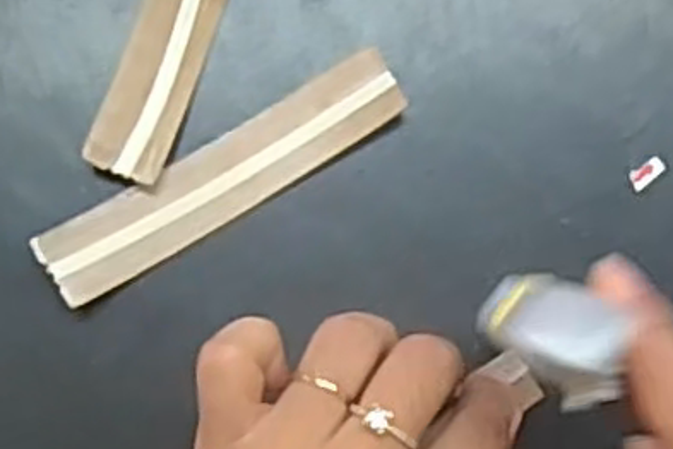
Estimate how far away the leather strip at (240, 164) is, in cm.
33.7
